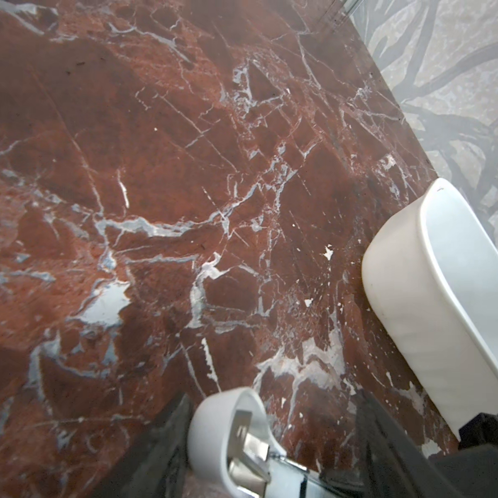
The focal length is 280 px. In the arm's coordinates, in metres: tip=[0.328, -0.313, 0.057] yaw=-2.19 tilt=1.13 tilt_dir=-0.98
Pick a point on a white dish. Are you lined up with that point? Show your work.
White dish: pixel (453, 310)
Going straight down, the gripper lands at: (257, 410)
Offset right in the picture ≈ 0.124 m
Offset up in the picture ≈ 0.052 m
Picture right, in the arm's axes = (cos(yaw), sin(yaw)) = (cos(-2.19), sin(-2.19)) = (-0.580, -0.814)
Picture up, in the arm's axes = (-sin(yaw), cos(yaw)) = (0.814, -0.580)
Move = offset right · picture right + offset up · picture up = 0.124 · (-0.580, -0.814) + 0.052 · (0.814, -0.580) = (-0.030, -0.131) m
Target = tip + move = (0.328, -0.313) + (-0.030, -0.131) = (0.298, -0.444) m
Distance to move = √((-0.030)² + (-0.131)²) = 0.134 m
Lined up (within 0.02 m)? 0.134 ≥ 0.02, so no
